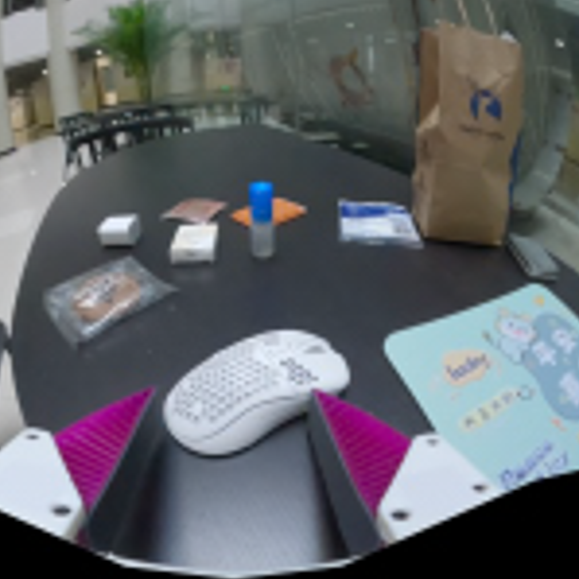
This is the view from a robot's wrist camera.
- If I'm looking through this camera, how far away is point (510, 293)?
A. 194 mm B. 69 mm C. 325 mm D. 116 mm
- C. 325 mm
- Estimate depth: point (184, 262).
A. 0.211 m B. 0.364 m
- B. 0.364 m
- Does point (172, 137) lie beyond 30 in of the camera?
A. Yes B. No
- A. Yes
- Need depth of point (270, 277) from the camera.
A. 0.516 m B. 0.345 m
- B. 0.345 m
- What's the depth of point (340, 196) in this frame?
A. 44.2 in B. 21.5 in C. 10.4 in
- B. 21.5 in
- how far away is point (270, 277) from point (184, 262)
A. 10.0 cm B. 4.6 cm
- A. 10.0 cm
